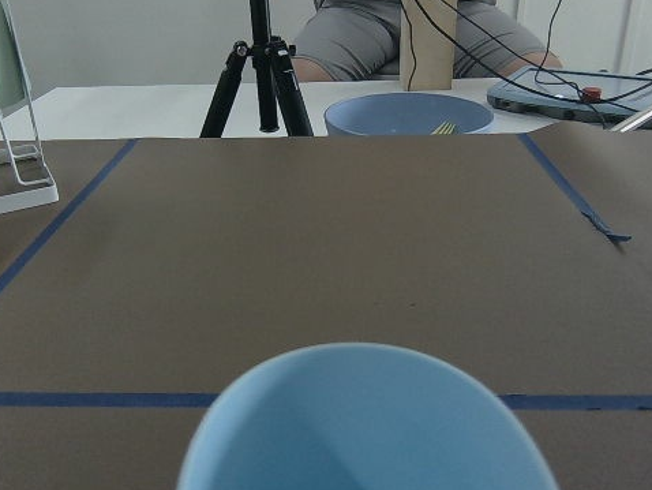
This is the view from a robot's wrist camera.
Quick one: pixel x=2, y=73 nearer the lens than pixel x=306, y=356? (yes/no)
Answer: No.
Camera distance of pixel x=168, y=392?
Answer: Roughly 0.308 metres.
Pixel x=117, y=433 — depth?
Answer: Roughly 0.285 metres.
